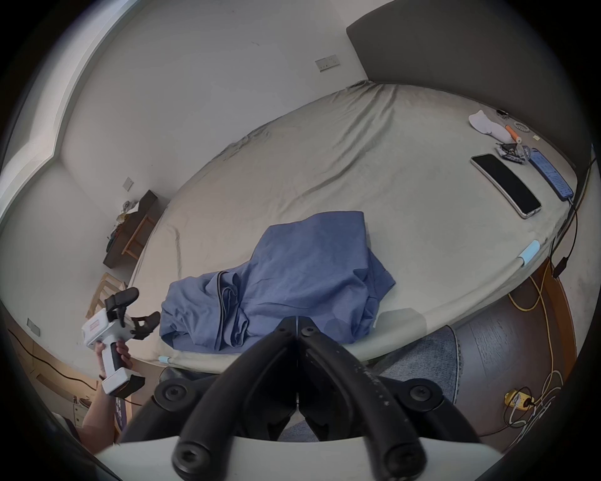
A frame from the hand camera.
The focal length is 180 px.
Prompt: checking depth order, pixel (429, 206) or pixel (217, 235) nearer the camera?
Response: pixel (429, 206)

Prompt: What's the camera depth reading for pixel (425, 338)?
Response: ~0.140 m

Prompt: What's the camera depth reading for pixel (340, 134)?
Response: ~0.473 m

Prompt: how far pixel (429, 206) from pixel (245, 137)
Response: ~1.377 m

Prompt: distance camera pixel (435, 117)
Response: ~0.329 m

